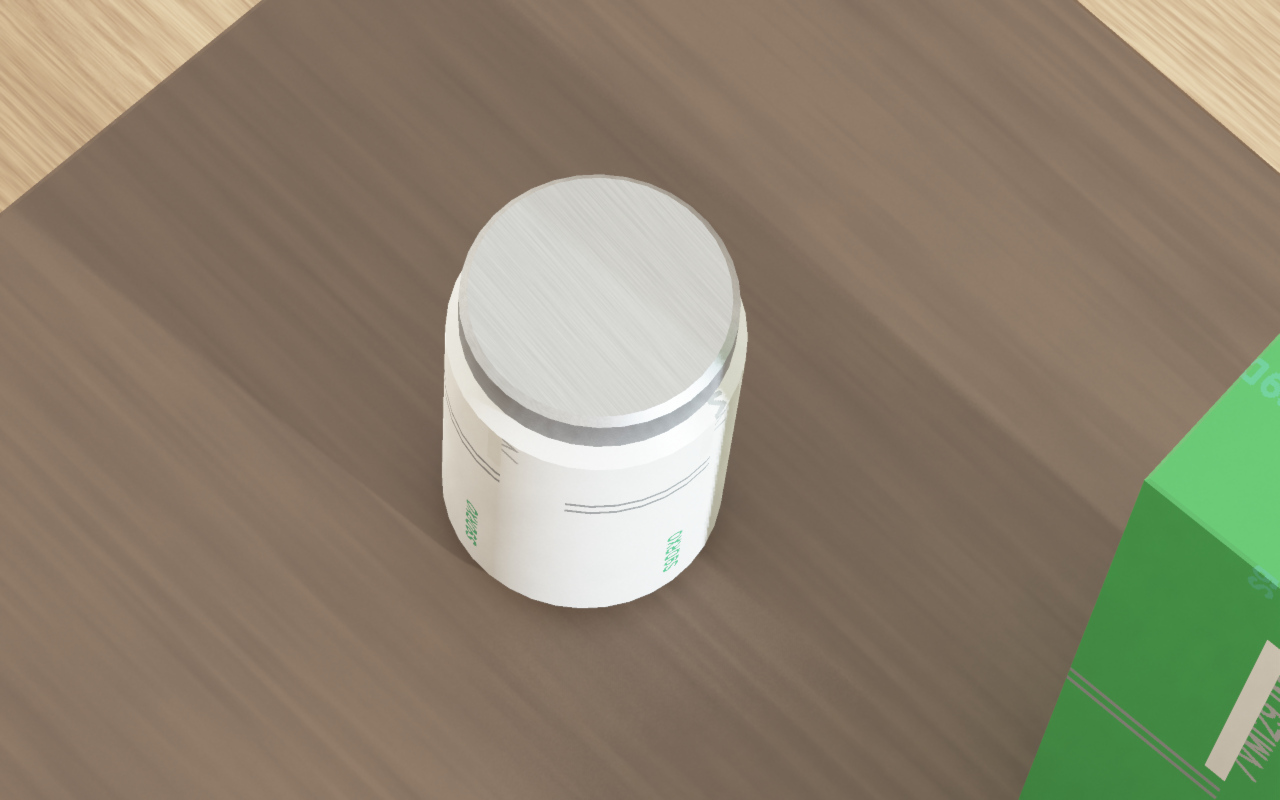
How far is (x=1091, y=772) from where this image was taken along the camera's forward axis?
103.5 cm

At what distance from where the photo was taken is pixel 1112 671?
0.98m

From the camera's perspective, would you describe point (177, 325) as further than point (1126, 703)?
Yes

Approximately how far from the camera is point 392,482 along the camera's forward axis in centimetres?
111.5

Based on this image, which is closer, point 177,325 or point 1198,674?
point 1198,674

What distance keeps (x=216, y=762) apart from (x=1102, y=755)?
0.745 feet

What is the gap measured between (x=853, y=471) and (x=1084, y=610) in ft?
0.23

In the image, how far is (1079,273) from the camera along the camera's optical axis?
1.15m

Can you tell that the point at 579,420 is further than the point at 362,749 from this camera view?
No

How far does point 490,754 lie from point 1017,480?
160 millimetres

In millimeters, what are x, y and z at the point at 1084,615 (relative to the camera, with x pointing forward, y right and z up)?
(1109, 116, -56)

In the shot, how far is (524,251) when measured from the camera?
1.02 meters

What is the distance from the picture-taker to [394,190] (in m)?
1.15

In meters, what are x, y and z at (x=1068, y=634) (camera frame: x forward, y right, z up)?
(1.107, 0.112, -0.061)

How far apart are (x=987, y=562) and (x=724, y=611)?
0.233ft

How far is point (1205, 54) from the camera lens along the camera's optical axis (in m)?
2.19

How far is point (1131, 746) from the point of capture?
39.60 inches
